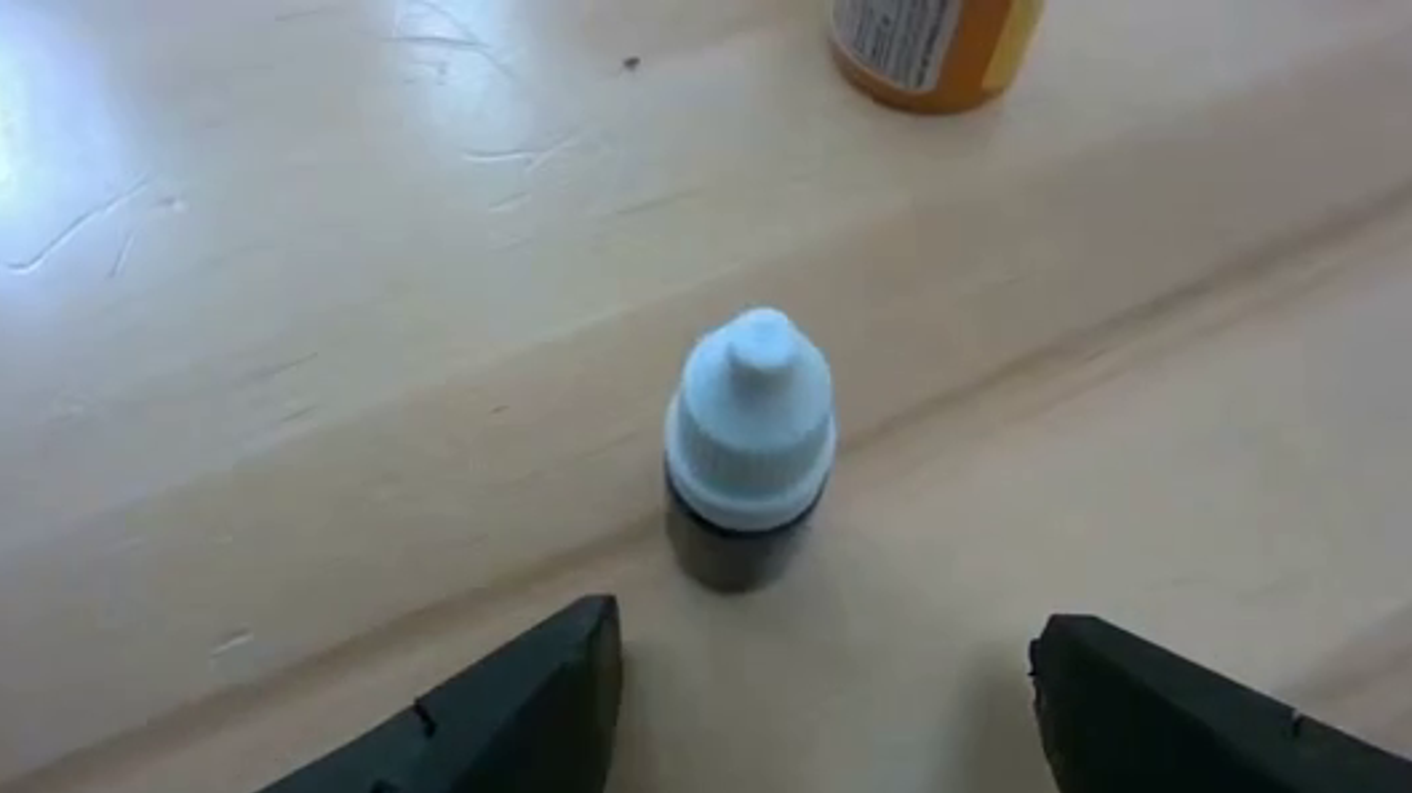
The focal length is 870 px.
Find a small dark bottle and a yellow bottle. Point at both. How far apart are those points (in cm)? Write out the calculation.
Small dark bottle: pixel (746, 481), depth ≈ 8.3 cm
Yellow bottle: pixel (940, 44), depth ≈ 13.3 cm
Difference in the image plane ≈ 7.4 cm
Depth difference = 13.3 − 8.3 = 5.0 cm
Straight-line distance = √(difference in the image plane² + depth difference²) = √(7.4² + 5.0²) = 8.9 cm
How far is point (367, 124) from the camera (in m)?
0.136
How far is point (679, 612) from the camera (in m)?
0.112
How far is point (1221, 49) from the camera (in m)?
0.154
